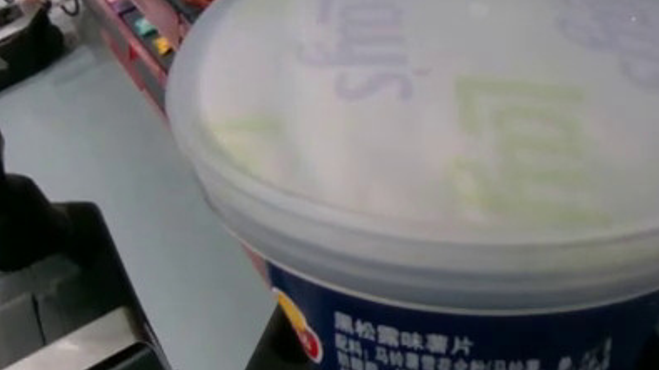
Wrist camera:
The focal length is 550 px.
[request] How far away from the viewer does pixel (139,334) sit?
1: 0.99 meters
2: 0.51 meters
[reply] 2
[request] How far away from the viewer does pixel (226,327) sit?
1: 1.07 meters
2: 1.55 meters
3: 2.23 meters
[reply] 2
[request] How far away from the viewer does pixel (67,337) sit?
1: 0.53 meters
2: 1.01 meters
[reply] 1
